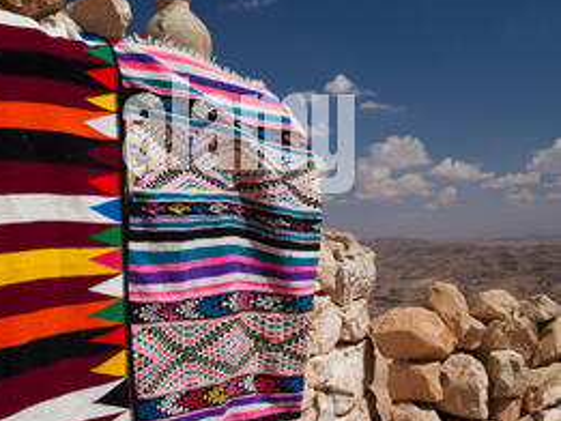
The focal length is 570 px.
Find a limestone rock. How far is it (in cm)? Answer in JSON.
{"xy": [413, 336], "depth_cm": 204.7}
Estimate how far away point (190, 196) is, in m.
1.238
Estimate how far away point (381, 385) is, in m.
2.067
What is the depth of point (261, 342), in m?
1.329
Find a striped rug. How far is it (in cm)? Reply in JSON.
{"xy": [216, 334], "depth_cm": 124.9}
